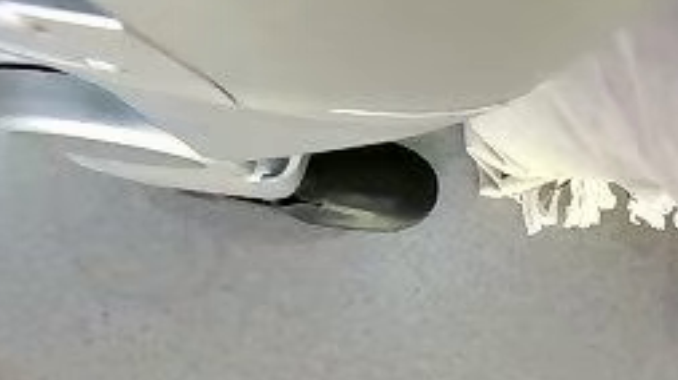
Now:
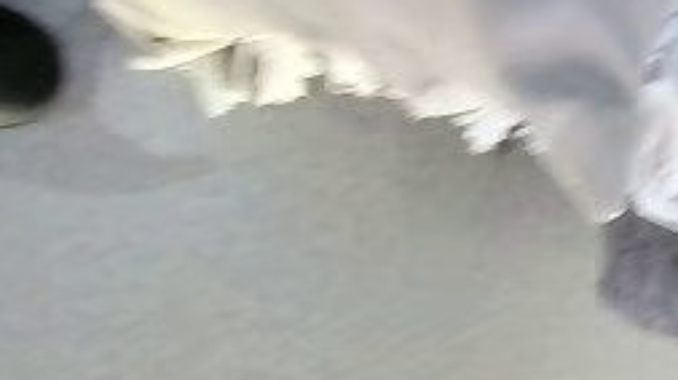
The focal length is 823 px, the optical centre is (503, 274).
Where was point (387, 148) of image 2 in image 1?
[657, 271]
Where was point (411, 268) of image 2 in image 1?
[666, 372]
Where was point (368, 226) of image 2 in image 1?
[635, 332]
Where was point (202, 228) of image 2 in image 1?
[509, 318]
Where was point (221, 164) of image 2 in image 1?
[530, 270]
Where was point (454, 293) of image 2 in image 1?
out of view
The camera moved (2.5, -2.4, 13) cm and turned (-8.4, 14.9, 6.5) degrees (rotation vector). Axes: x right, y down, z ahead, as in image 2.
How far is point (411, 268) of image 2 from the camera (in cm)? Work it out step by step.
In image 1: (666, 372)
Lens distortion: small
Corrected for the turn = (666, 372) rotated by (8.4, -14.9, -6.5) degrees = (453, 243)
Disparity in x = 453 - 411 = 42 px
Pixels from centre = 453 - 503 = -50 px
Depth = (focal length · move right - pixels from centre · move ahead) / disparity = (823 · 2.5 - (-50) · 13) / 42 = (2057.5 - (-650)) / 42 = 2707.5 / 42 = 64.5 cm
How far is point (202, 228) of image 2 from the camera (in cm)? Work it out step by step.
In image 1: (509, 318)
Lens distortion: small
Corrected for the turn = (509, 318) rotated by (8.4, -14.9, -6.5) degrees = (288, 208)
Disparity in x = 288 - 202 = 86 px
Pixels from centre = 288 - 503 = -215 px
Depth = (focal length · move right - pixels from centre · move ahead) / disparity = (823 · 2.5 - (-215) · 13) / 86 = (2057.5 - (-2795)) / 86 = 4852.5 / 86 = 56.4 cm
